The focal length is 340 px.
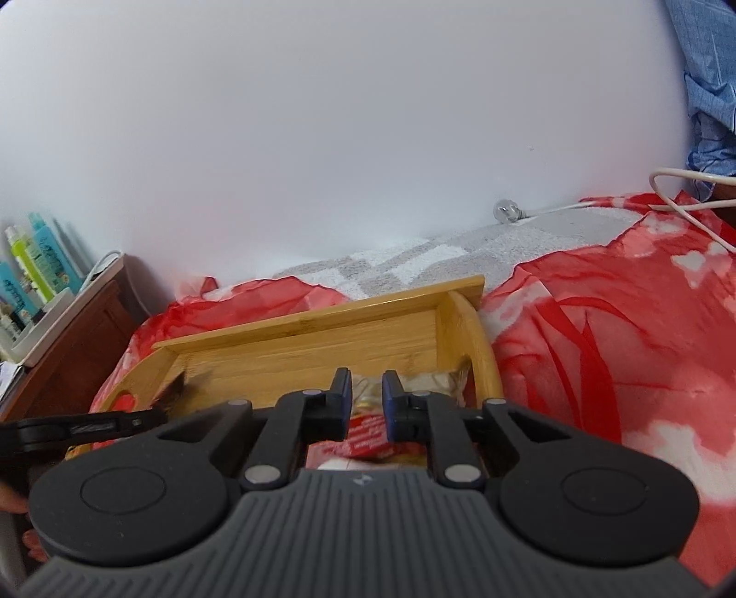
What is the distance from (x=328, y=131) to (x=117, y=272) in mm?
457

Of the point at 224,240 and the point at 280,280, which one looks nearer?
the point at 280,280

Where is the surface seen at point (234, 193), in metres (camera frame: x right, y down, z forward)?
(-0.188, -0.144, 0.453)

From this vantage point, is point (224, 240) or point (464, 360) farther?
point (224, 240)

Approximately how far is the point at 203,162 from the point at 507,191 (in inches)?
16.43

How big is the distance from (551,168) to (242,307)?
16.84 inches

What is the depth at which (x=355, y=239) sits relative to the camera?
18.57 inches

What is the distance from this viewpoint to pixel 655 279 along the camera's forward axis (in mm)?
210

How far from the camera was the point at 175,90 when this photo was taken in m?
0.36

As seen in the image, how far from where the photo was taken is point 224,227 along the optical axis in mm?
488

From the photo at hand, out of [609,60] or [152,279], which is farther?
[152,279]

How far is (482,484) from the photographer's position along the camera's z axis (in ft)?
0.18

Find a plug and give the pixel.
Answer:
[507,212]

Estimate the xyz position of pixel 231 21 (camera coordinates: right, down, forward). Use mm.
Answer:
(-166, -338, 300)

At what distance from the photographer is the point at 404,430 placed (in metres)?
0.10

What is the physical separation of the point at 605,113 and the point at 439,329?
353 millimetres

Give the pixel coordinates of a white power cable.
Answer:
(665, 192)

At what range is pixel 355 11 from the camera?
0.946ft

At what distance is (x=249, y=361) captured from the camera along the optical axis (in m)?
0.29
